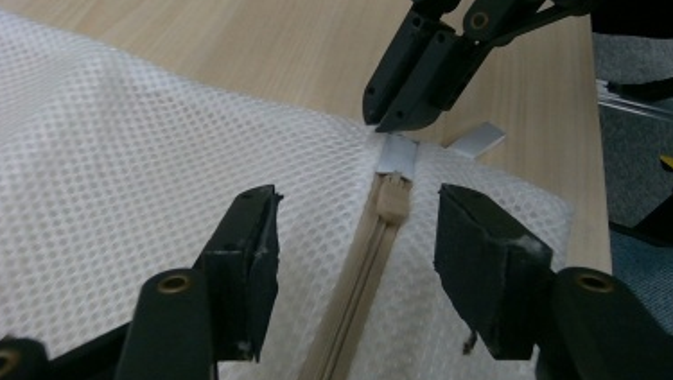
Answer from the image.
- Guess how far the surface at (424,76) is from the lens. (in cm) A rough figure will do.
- 13 cm
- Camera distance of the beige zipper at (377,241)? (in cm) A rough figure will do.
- 15 cm
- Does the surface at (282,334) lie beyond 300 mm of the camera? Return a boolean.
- false
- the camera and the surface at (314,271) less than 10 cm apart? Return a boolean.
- false
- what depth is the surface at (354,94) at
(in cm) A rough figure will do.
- 19 cm
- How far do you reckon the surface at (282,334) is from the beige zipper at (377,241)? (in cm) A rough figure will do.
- 5 cm
